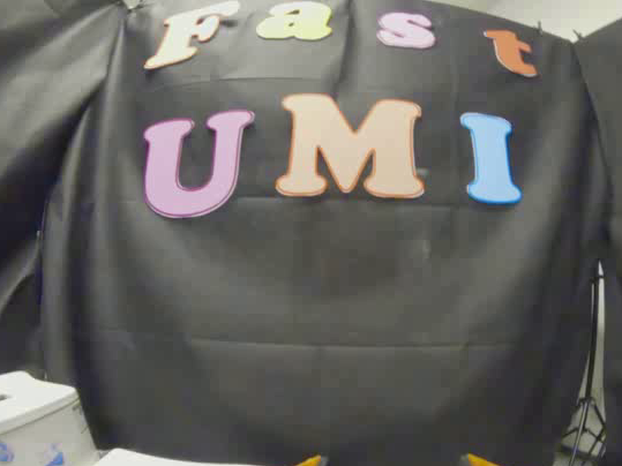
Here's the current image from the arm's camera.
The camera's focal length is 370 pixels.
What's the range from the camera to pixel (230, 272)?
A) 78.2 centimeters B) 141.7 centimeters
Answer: A) 78.2 centimeters
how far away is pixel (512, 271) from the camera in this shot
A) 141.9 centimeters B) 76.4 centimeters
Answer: B) 76.4 centimeters
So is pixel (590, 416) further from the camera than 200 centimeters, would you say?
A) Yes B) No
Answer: B) No
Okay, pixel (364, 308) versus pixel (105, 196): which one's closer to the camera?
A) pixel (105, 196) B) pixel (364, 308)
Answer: B) pixel (364, 308)
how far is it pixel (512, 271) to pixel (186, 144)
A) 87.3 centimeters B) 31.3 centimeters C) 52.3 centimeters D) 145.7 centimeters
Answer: A) 87.3 centimeters
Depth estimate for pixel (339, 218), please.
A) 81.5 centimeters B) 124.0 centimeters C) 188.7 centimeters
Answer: A) 81.5 centimeters
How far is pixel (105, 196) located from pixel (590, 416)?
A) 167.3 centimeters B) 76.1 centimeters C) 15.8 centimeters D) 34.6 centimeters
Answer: A) 167.3 centimeters
